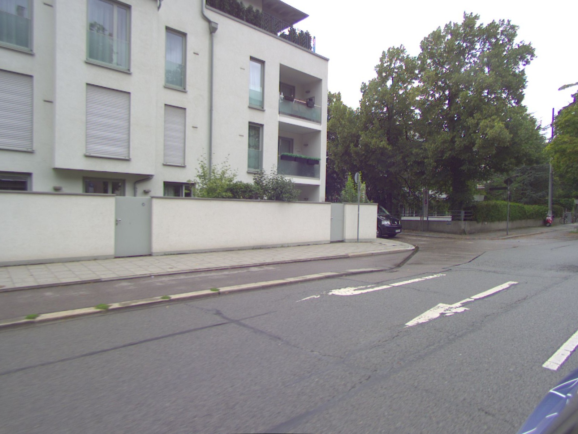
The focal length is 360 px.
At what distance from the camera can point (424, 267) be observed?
421 inches

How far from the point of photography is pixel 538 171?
133 ft

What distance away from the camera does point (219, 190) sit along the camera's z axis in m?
11.4

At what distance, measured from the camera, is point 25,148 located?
1061cm

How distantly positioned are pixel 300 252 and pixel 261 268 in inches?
114

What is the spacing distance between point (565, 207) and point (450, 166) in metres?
27.4

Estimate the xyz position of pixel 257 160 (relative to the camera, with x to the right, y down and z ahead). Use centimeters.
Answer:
(-151, -259, 1683)

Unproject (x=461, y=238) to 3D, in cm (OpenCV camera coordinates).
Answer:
(946, 115, 2014)

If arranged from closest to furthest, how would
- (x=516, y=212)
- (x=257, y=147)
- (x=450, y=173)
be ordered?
1. (x=257, y=147)
2. (x=450, y=173)
3. (x=516, y=212)

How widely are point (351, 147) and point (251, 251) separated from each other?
18.1 metres

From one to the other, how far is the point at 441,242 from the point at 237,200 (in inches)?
440

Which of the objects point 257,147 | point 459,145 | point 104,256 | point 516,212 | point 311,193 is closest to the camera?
point 104,256

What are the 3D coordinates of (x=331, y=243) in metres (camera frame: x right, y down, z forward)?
(1.70, 1.05, 14.57)

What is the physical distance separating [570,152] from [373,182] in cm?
1535

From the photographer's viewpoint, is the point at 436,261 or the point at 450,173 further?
the point at 450,173

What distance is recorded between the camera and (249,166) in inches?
656

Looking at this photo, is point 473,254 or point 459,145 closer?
point 473,254

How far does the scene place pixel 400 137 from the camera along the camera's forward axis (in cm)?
2742

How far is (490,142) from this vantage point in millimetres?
23404

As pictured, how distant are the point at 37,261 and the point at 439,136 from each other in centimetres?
2164

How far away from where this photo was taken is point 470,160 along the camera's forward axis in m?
22.7

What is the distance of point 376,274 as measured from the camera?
9276 mm

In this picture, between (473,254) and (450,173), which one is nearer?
(473,254)
